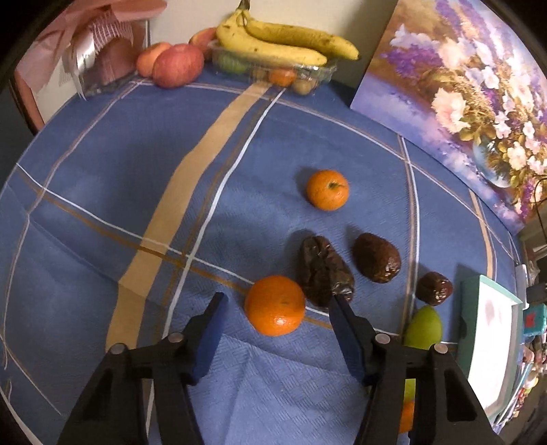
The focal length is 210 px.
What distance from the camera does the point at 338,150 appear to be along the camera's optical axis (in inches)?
8.20

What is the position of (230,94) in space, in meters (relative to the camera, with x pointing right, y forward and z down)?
(-0.059, 0.217, -0.187)

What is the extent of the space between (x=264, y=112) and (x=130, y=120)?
0.544 ft

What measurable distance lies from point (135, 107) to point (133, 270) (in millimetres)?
220

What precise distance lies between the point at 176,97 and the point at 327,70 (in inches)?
8.03

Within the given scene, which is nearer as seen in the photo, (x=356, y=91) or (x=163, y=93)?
(x=163, y=93)

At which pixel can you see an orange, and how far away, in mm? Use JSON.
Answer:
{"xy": [274, 305], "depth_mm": 114}

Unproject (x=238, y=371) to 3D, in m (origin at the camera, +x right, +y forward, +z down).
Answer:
(-0.026, 0.120, 0.088)

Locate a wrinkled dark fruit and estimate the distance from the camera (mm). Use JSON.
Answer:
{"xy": [323, 270], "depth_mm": 134}

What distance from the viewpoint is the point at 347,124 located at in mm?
234

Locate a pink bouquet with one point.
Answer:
(99,51)

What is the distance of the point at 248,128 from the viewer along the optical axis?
7.64 inches

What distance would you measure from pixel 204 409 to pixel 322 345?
0.098m

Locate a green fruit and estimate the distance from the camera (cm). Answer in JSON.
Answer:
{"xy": [424, 326], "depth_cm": 12.9}

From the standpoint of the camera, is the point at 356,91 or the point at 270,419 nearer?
the point at 270,419

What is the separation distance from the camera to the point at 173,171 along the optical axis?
0.529 ft

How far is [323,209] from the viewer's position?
0.169 m

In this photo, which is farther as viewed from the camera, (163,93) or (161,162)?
(163,93)

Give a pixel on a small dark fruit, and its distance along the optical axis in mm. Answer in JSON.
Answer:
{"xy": [434, 288], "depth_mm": 148}

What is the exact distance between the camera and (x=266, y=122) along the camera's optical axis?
203 millimetres

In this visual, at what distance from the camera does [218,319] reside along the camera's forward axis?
0.095 metres

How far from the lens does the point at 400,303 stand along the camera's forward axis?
0.161 m

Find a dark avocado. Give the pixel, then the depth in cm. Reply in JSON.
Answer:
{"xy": [376, 257], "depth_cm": 14.6}
